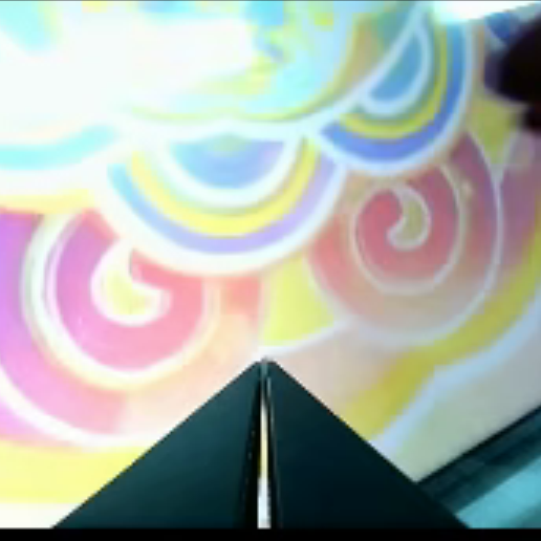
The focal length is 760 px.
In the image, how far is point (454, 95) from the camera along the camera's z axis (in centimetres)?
58.0

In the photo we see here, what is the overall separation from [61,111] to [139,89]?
0.05 metres

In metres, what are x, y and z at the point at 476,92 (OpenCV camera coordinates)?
(0.160, -0.139, 0.592)

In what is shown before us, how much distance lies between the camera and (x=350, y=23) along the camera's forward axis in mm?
534

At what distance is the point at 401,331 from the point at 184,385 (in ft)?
0.58

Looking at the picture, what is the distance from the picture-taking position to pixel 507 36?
1.998 feet

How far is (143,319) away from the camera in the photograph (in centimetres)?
46.3

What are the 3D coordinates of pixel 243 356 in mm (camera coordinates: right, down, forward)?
(-18, 57, 499)

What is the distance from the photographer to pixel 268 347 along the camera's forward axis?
1.668 feet

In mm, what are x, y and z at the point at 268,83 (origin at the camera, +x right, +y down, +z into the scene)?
(-1, -124, 502)

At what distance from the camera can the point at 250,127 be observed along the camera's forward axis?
49.5 cm

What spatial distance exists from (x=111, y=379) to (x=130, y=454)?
51 millimetres

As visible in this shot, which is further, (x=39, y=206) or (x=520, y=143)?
(x=520, y=143)

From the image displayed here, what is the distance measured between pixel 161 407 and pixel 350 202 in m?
0.19

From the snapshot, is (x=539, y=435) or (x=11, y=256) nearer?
(x=11, y=256)

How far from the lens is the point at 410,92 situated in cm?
55.9

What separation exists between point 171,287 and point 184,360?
0.05 meters

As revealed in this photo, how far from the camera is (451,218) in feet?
1.91

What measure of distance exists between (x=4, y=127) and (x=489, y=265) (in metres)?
0.38

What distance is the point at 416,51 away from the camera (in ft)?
1.84
